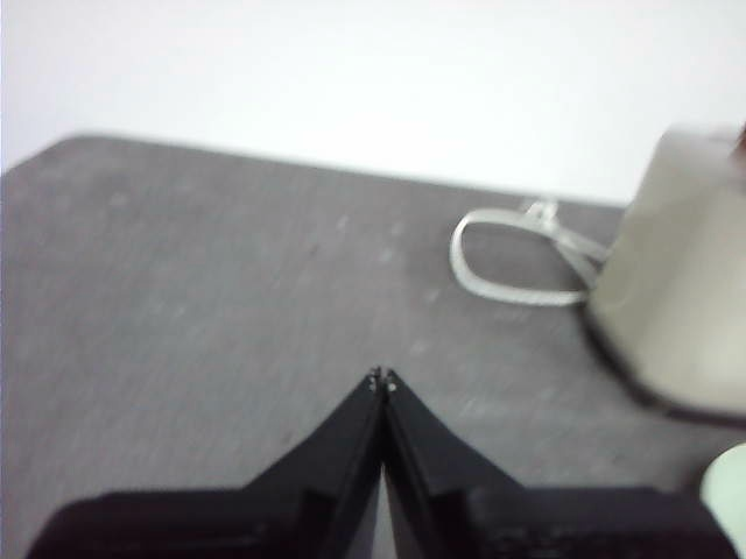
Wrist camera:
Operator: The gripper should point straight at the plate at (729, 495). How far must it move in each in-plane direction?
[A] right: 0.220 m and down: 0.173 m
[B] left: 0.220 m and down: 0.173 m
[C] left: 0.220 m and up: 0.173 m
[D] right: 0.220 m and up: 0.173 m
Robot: A
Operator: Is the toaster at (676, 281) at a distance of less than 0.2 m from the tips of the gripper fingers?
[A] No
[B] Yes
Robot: A
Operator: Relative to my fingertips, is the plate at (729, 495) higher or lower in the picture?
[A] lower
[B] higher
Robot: A
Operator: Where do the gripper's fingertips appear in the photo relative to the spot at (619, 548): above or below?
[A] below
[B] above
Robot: B
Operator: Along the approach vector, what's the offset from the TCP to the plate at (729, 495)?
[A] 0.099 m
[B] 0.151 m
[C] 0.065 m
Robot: B
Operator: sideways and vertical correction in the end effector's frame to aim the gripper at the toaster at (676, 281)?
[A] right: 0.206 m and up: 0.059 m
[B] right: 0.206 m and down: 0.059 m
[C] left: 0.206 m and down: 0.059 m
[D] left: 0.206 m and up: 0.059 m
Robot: B
